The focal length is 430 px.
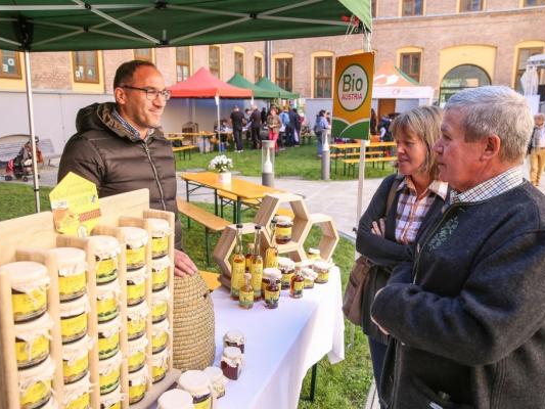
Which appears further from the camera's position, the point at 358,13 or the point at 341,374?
the point at 341,374

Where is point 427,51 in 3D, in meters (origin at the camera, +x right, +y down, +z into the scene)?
(8.59, -8.46, 24.33)

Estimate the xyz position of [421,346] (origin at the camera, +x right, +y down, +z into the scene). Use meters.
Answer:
(0.41, 0.39, 1.22)

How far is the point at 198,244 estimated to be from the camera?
579 centimetres

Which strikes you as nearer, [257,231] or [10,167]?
[257,231]

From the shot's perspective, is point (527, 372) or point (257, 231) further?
point (257, 231)

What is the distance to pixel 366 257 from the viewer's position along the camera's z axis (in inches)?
86.1

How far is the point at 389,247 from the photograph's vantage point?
2.04 metres

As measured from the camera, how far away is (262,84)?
18.1m

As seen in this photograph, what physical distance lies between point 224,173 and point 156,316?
501 centimetres

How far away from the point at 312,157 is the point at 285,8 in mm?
12589

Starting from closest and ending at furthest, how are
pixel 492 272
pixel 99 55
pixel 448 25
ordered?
pixel 492 272, pixel 99 55, pixel 448 25

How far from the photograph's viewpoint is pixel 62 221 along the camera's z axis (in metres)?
1.08

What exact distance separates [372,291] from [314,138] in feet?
70.1

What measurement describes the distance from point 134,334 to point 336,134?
8.03 ft

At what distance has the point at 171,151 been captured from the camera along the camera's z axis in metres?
2.48

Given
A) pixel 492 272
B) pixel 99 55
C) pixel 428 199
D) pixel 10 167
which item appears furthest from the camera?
pixel 99 55

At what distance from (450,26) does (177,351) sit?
87.2 ft

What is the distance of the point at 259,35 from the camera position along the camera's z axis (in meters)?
3.66

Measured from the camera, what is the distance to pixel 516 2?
75.0 ft

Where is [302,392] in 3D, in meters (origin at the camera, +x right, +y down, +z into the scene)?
(0.20, 1.26, 2.92)

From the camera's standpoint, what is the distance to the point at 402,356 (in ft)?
4.65

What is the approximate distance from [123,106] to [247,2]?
1305 millimetres
